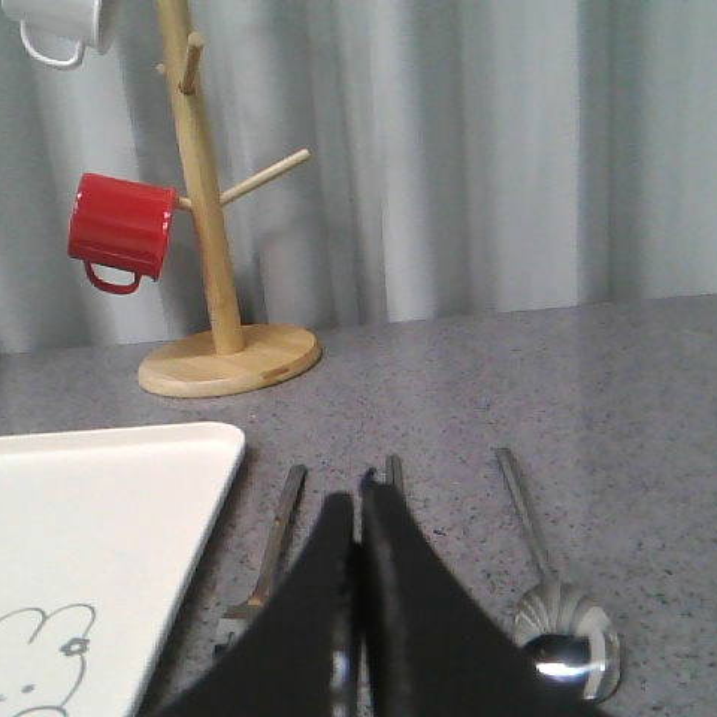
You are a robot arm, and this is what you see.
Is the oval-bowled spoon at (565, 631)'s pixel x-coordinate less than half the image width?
no

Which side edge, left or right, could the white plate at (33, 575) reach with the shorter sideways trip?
left

